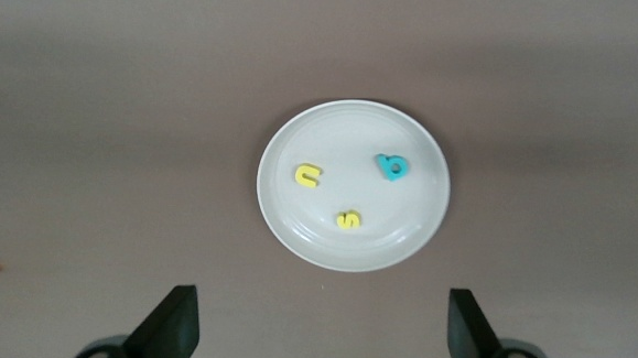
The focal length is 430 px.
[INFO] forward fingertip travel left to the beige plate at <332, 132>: 29 cm
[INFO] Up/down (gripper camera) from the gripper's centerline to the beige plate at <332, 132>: up
